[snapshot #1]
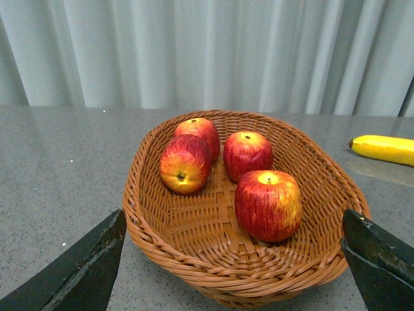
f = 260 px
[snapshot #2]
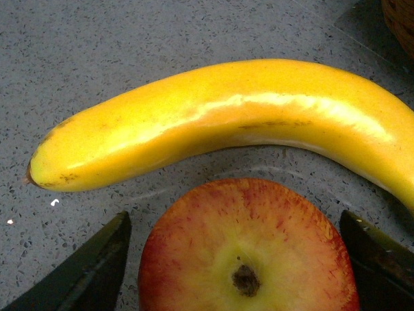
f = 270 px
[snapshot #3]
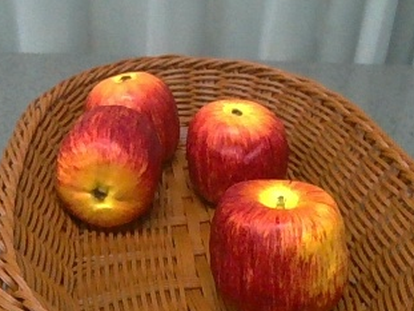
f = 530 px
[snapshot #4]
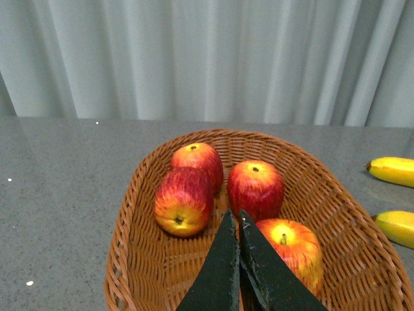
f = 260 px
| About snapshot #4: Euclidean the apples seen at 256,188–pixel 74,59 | 505 mm |
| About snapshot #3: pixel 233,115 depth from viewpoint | 349 mm |
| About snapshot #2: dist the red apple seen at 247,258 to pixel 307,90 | 71 mm |
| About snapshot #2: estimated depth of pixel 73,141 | 116 mm |
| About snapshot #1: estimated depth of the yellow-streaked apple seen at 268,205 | 236 mm |
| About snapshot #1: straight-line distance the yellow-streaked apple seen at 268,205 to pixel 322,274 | 76 mm |
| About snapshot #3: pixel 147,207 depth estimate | 329 mm |
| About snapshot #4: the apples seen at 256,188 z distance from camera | 287 mm |
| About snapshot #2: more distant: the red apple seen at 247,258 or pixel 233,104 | Pixel 233,104 |
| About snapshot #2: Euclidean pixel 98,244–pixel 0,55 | 183 mm |
